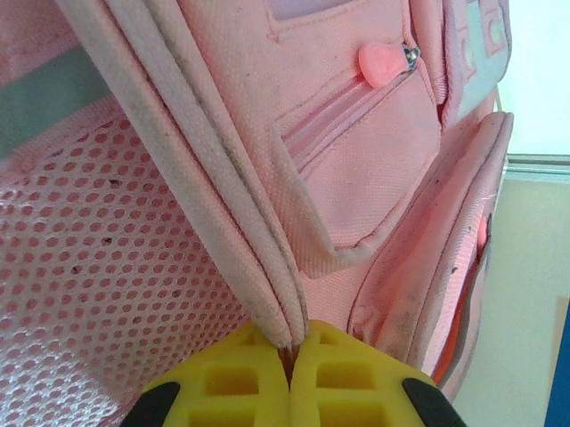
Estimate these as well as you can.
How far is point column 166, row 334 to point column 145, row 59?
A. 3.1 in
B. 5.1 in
A.
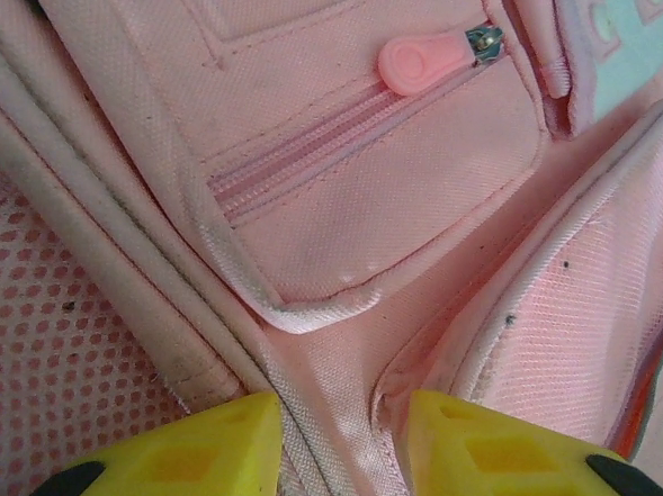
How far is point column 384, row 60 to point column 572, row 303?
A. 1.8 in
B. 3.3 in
B.
